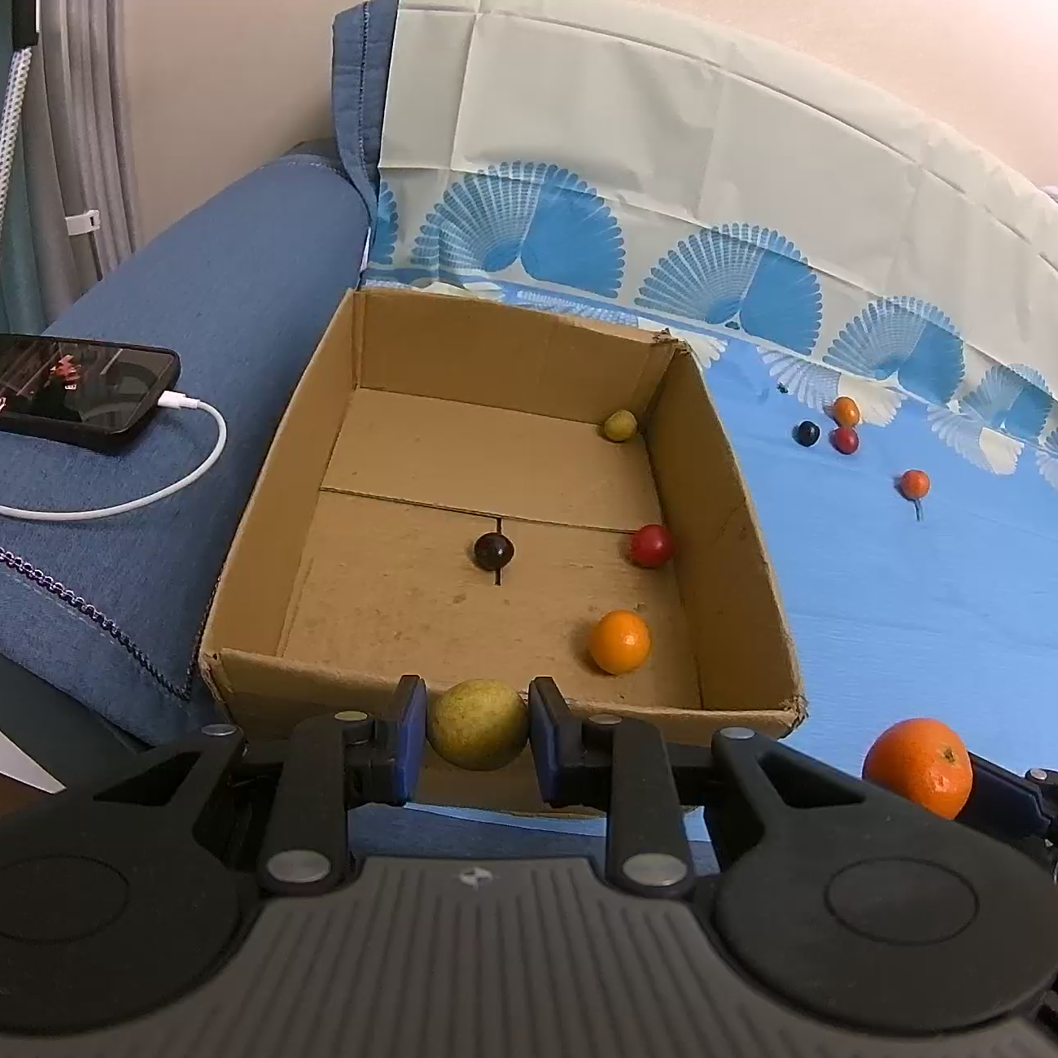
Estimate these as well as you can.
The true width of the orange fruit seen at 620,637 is 4 cm.
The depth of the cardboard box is 51 cm.
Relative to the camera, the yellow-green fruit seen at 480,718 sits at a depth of 13 cm.
